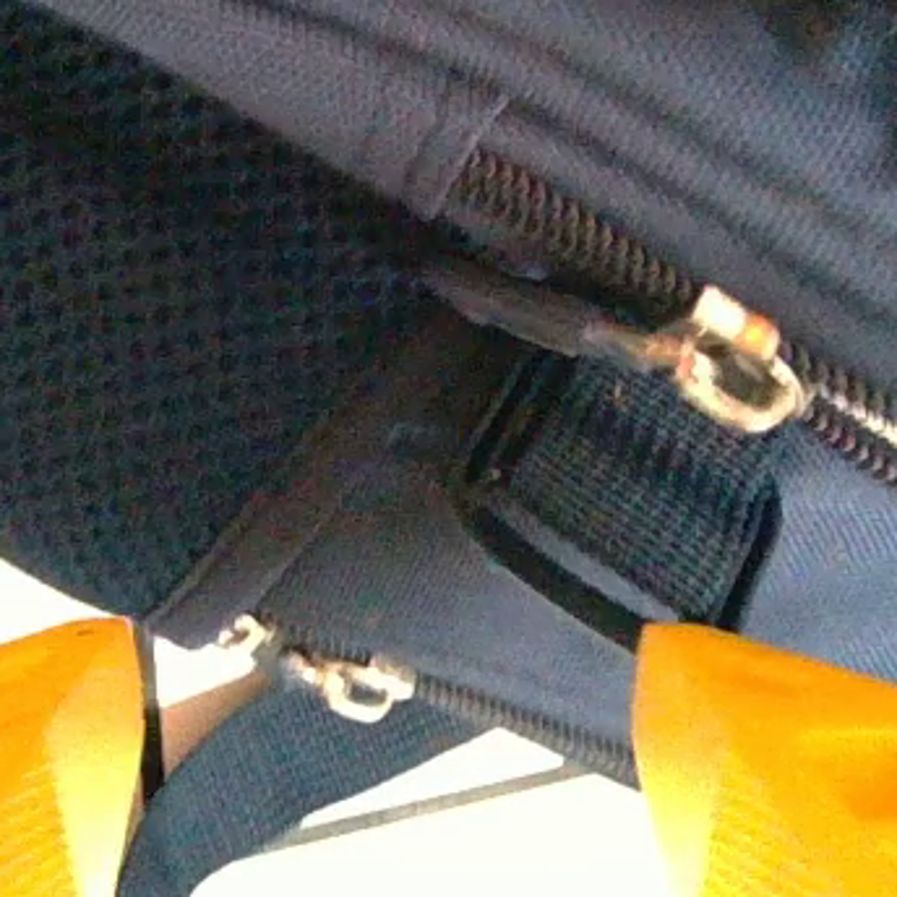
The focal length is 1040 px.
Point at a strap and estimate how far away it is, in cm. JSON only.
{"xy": [280, 760], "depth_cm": 17.2}
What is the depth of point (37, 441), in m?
0.103
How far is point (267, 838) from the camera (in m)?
0.170
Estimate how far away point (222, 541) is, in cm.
10.4
